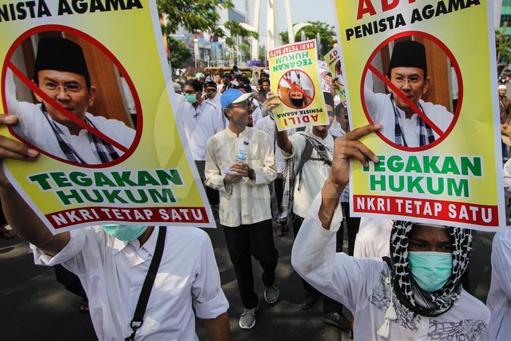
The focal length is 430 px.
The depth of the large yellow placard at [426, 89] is 106cm.
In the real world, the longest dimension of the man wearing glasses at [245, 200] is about 140cm.
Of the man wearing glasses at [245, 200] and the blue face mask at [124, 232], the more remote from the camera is the man wearing glasses.
